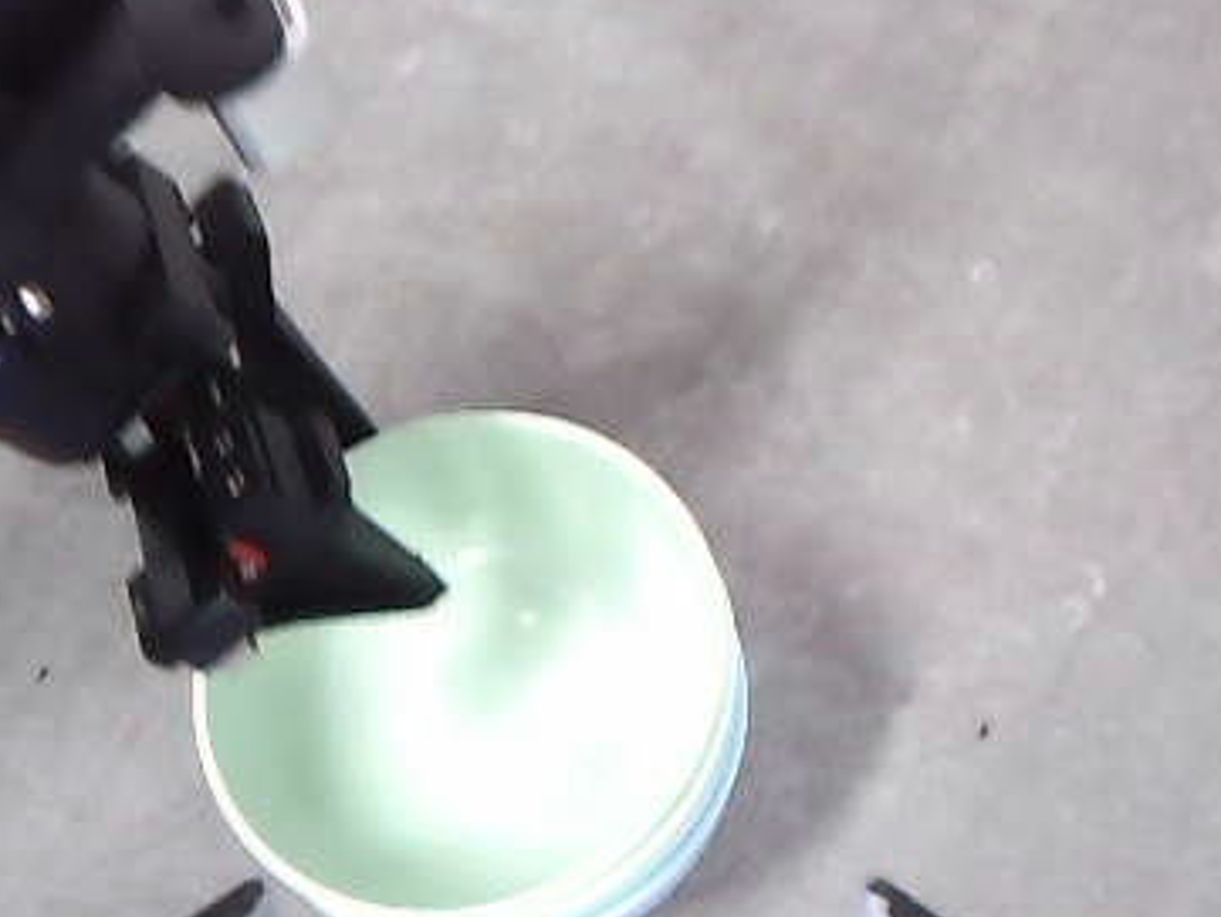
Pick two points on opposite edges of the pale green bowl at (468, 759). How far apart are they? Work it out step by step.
True span: about 13.3 cm
Edges: (329, 909), (635, 462)
Span in the image = sqrt((635 - 329)^2 + (909 - 462)^2) = 542 px
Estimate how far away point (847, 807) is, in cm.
42.5
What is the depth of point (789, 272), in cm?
51.8
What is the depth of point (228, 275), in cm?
35.2
